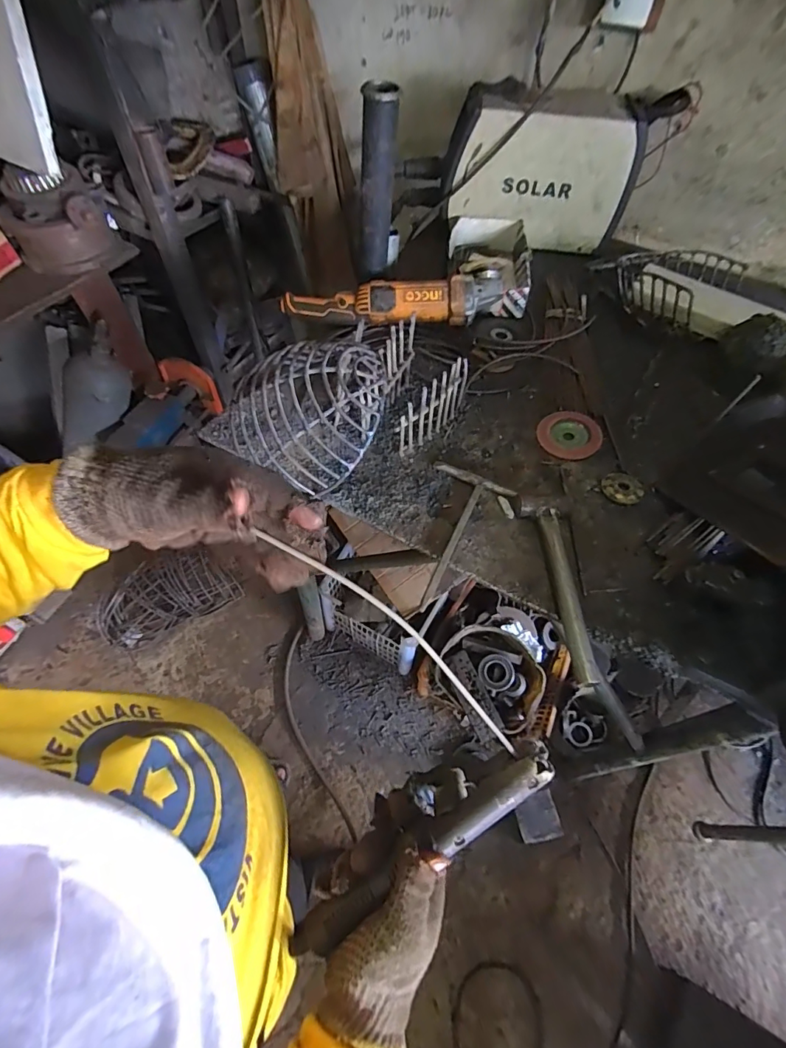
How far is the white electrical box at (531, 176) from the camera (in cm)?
88.8
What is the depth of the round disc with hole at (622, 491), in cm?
64.4
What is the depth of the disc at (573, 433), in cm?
69.3
